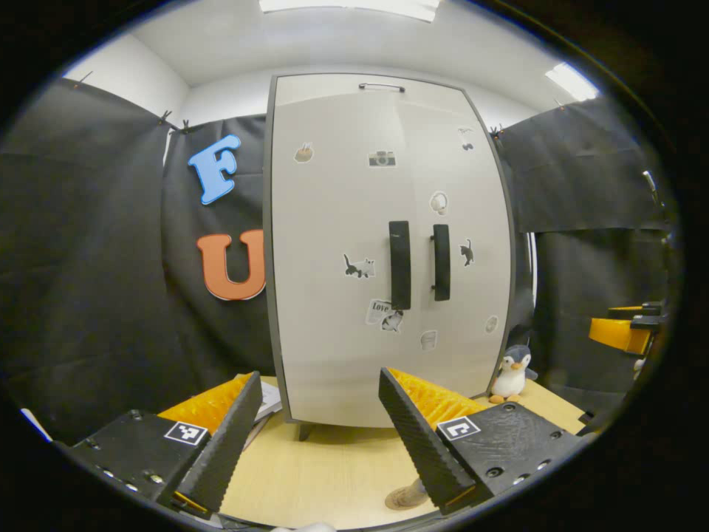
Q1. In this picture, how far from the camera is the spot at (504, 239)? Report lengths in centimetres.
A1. 40.1

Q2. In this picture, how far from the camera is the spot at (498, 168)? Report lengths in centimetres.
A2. 39.6

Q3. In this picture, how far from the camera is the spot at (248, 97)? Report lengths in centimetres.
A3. 86.2

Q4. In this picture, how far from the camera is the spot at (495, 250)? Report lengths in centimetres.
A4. 39.3

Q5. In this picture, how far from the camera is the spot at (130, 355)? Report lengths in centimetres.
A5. 46.5

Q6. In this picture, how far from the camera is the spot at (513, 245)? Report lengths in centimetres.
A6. 40.5

